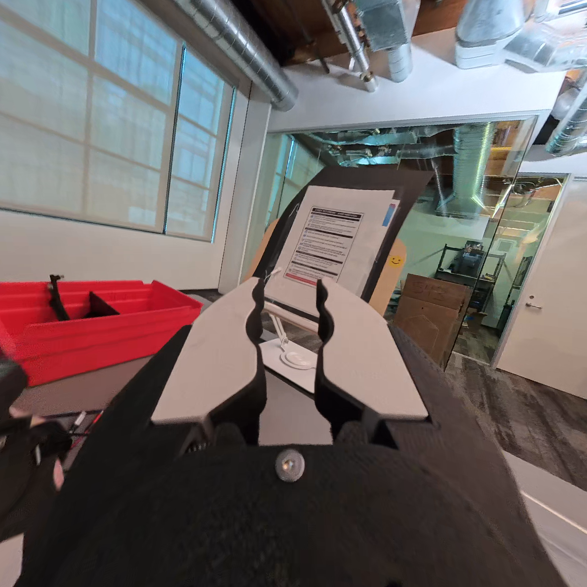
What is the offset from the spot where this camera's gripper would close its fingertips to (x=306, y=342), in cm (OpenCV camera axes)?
(13.8, 53.7, 250.1)

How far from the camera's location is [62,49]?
1.997 metres

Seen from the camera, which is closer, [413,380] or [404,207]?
[413,380]

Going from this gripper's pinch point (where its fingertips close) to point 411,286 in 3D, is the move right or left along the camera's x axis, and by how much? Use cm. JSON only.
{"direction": "right", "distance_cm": 123.9}

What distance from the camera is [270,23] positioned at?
2.922 m

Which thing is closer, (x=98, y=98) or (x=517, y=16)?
(x=517, y=16)

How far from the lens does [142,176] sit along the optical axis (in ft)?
8.931

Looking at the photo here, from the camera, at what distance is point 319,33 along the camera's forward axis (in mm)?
2956

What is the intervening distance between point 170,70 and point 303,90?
4.954 feet

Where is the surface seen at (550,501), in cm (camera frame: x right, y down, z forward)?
(38.4, 31.0, 36.7)

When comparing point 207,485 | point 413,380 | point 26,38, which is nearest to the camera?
point 207,485

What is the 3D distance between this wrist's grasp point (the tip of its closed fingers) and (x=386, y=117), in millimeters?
3176

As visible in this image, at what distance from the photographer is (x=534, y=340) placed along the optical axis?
302.6cm

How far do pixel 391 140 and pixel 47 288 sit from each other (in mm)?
4110

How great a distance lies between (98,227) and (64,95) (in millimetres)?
1083

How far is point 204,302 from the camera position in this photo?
2.953 ft

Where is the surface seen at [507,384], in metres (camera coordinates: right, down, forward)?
(2.410, 1.020, 2.771)

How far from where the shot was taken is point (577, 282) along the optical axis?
2808 millimetres

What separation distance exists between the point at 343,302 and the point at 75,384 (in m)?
0.474

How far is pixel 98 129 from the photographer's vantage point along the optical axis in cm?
231.8

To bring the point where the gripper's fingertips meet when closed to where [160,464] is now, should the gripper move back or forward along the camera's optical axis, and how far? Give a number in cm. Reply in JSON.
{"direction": "back", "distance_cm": 9.2}

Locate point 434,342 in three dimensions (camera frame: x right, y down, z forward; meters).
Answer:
(1.425, 0.498, 2.482)

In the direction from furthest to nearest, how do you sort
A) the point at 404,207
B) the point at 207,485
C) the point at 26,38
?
the point at 26,38, the point at 404,207, the point at 207,485

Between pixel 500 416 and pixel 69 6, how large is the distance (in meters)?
4.796

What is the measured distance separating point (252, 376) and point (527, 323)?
13.728 ft

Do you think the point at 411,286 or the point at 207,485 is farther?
the point at 411,286

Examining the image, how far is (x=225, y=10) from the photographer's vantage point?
84.00 inches
